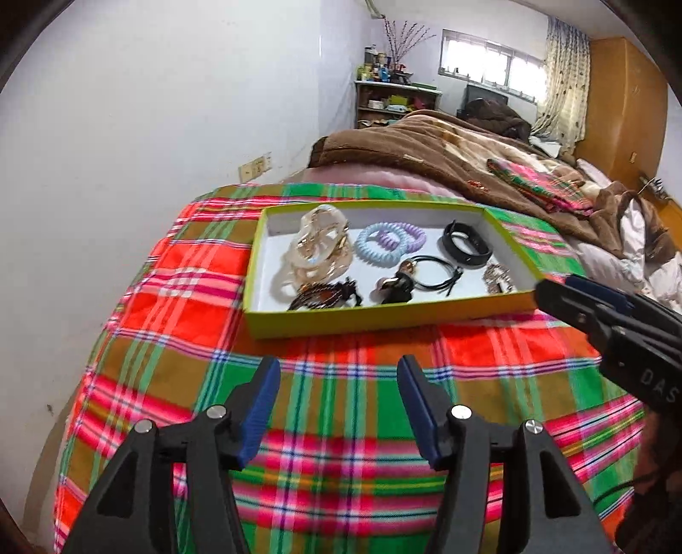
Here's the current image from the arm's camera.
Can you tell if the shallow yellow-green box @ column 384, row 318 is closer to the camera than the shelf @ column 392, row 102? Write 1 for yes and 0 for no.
1

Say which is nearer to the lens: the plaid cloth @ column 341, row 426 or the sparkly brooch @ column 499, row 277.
plaid cloth

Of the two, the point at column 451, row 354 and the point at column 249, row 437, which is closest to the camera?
point at column 249, row 437

